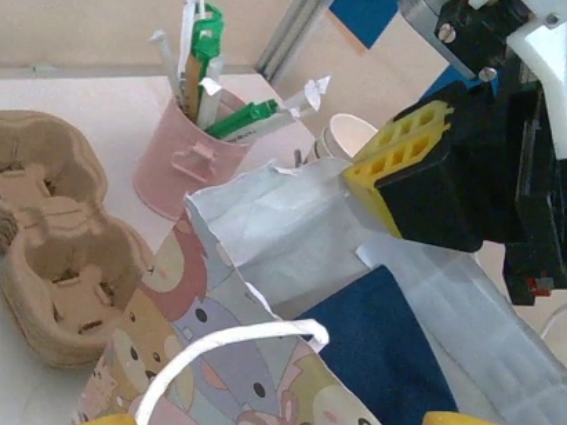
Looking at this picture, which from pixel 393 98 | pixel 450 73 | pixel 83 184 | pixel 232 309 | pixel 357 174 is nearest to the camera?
pixel 232 309

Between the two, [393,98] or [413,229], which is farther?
[393,98]

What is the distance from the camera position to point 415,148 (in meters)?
0.24

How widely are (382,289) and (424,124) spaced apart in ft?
0.28

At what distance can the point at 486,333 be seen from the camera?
25.6 centimetres

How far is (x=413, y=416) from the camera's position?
25.7cm

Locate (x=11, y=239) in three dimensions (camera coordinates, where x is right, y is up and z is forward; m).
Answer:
(-0.196, -0.019, 0.384)

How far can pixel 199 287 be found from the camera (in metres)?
0.20

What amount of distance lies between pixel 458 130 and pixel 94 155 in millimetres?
328

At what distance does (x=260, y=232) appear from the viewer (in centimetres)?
26.2

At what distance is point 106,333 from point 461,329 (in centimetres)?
22.8

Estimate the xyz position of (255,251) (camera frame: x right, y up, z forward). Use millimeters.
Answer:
(-14, -20, 267)

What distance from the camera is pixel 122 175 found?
56.7cm

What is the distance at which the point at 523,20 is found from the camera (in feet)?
0.55

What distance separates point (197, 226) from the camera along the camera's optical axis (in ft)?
0.65

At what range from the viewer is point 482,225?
0.764 ft

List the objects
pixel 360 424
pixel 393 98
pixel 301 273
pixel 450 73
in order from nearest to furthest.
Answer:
pixel 360 424, pixel 301 273, pixel 450 73, pixel 393 98

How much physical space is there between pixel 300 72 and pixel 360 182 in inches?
27.51

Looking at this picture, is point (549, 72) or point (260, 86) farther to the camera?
point (260, 86)

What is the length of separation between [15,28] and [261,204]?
1.559 ft

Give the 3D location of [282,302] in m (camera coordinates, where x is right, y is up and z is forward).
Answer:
(-0.001, -0.048, 0.288)

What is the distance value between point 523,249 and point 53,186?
0.38 m

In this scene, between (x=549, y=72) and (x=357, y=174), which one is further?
(x=357, y=174)
